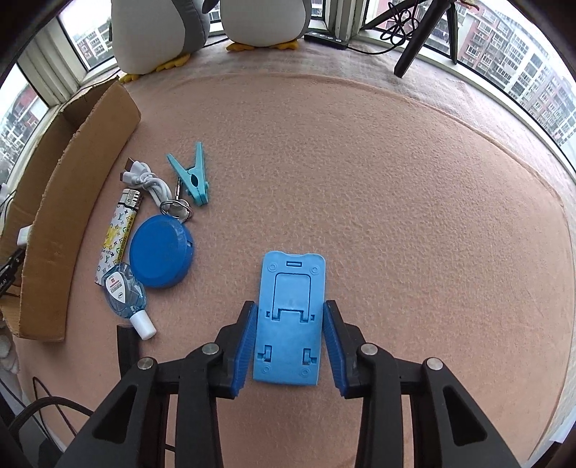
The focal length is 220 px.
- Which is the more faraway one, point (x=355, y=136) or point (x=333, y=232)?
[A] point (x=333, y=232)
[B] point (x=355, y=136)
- B
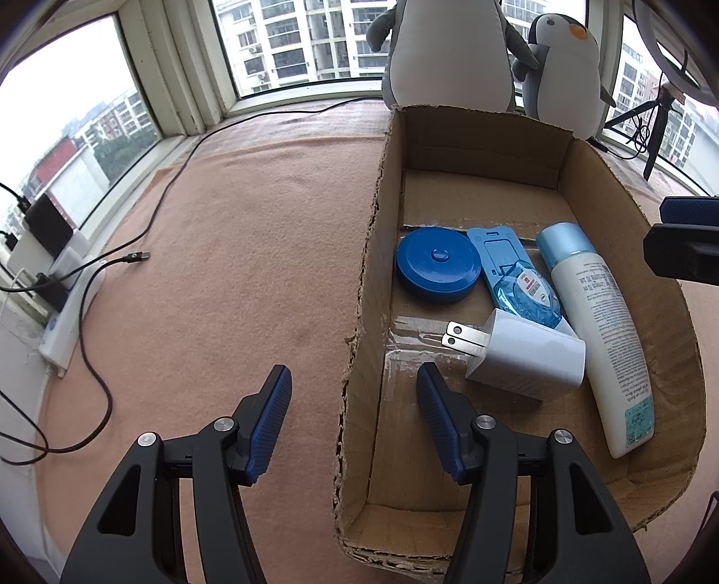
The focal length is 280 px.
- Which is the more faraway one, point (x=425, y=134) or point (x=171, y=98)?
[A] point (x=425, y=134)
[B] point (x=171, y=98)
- B
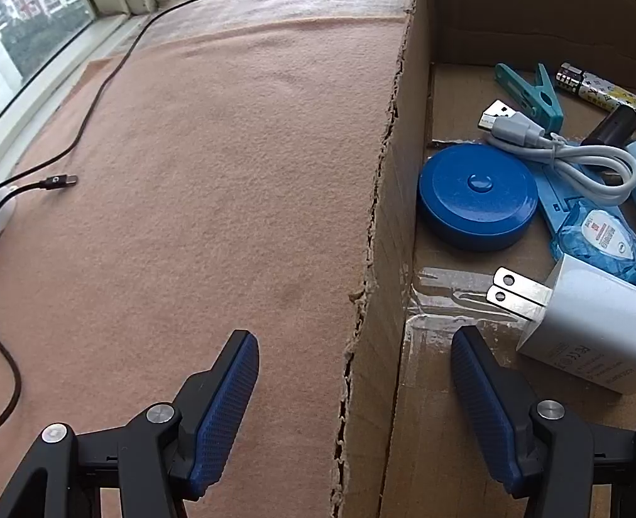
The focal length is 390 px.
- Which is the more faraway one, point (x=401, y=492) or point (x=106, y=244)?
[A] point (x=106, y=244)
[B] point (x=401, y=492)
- A
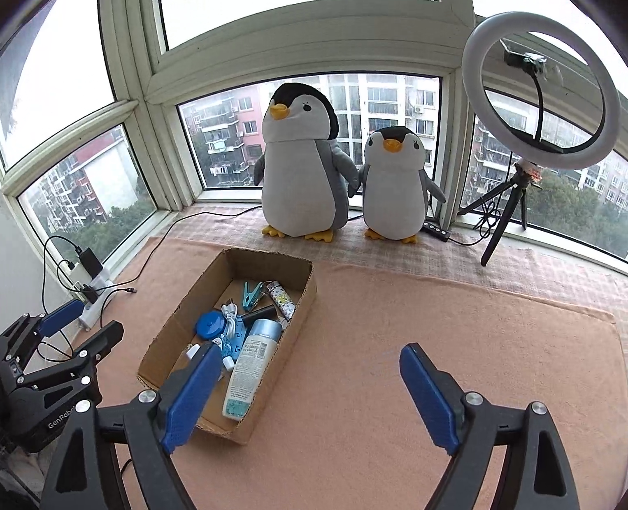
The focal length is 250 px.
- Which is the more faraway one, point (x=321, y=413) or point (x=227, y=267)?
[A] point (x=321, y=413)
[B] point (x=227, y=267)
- B
